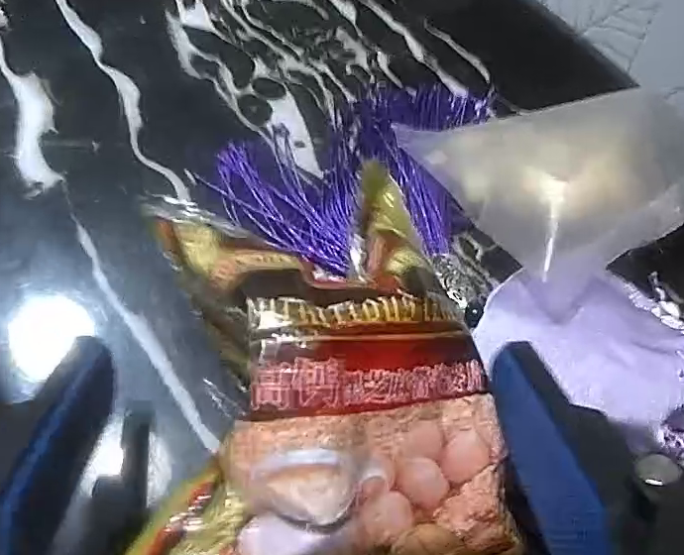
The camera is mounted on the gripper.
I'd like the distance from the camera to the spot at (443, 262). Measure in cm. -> 16.7 centimeters
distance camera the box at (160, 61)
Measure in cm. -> Not visible
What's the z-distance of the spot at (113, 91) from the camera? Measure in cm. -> 17.9 centimeters
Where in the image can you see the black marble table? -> (120, 28)
